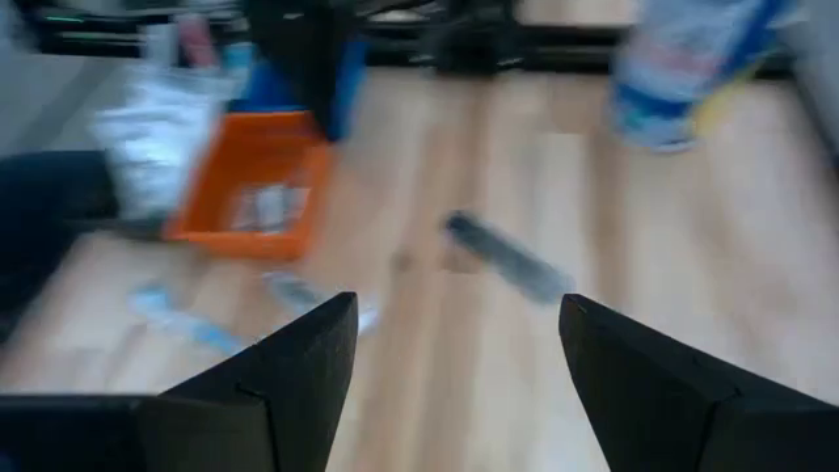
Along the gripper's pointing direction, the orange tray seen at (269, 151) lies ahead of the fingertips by thirty-seven centimetres.
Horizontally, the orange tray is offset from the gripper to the left.
